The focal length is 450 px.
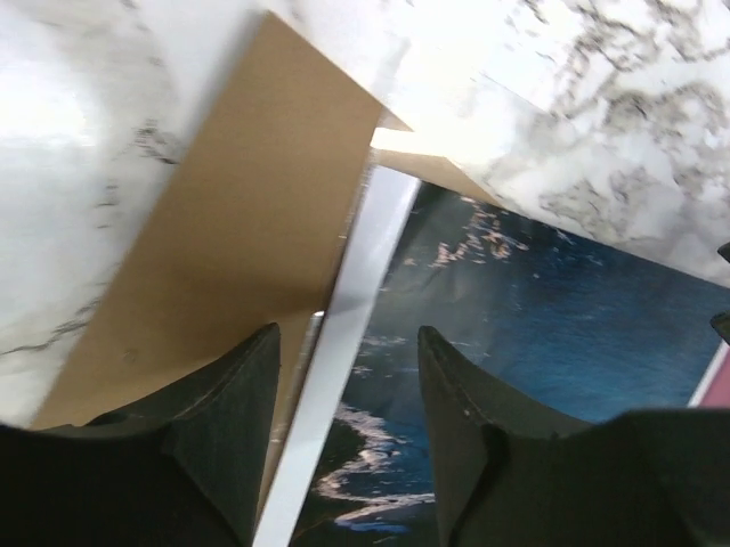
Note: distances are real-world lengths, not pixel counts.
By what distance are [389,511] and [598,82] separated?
0.213 m

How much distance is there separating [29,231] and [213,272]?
0.049 m

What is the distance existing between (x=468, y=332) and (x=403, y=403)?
1.65 inches

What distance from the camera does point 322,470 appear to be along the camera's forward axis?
0.610 ft

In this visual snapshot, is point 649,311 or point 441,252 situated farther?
point 649,311

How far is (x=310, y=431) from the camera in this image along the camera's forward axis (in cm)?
17.6

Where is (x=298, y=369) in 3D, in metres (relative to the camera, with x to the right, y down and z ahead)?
(-0.026, 0.033, 0.165)

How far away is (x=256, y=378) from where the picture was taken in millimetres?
112

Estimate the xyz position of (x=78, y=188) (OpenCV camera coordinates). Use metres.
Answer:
(-0.079, -0.025, 0.120)

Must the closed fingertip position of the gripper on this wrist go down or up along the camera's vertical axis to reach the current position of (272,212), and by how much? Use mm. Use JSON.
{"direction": "up", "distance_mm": 40}

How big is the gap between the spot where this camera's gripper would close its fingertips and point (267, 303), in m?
0.029

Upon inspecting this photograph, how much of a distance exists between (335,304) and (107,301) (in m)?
0.072

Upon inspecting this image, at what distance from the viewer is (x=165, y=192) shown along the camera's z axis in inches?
4.99

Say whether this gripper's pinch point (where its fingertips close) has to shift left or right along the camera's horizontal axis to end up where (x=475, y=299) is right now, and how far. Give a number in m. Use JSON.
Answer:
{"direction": "right", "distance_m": 0.052}

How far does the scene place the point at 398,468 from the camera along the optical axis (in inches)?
8.08

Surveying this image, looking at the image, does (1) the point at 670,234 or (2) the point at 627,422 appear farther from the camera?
(1) the point at 670,234

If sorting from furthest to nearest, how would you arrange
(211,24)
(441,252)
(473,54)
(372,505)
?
(372,505) → (441,252) → (473,54) → (211,24)

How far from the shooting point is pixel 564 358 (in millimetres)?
232

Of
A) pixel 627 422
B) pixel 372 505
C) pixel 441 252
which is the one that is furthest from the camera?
pixel 372 505

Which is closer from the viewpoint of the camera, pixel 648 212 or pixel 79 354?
pixel 79 354

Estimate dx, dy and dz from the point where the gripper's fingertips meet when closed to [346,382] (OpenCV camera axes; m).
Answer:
(-0.002, 0.022, 0.026)

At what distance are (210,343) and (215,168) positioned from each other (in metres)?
0.056

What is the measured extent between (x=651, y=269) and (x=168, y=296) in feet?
0.781

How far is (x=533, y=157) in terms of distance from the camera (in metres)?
0.181

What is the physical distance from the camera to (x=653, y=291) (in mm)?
246

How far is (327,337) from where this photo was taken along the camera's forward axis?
16.6cm

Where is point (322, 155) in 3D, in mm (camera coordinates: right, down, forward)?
(-15, -39, 142)
